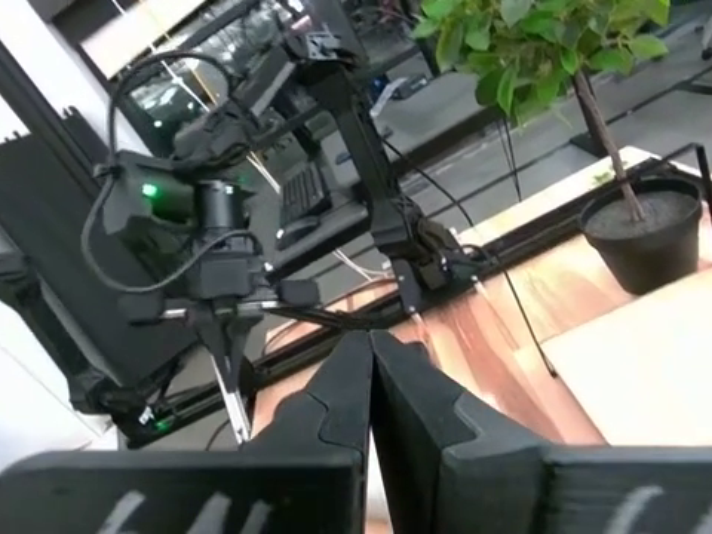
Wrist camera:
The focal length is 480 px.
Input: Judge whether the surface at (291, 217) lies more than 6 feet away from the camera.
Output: No
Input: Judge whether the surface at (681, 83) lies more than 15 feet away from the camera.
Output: No
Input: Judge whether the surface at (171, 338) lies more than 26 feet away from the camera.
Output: No
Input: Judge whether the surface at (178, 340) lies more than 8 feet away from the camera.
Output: Yes
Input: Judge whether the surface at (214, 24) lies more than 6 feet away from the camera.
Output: Yes
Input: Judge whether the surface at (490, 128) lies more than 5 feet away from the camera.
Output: No
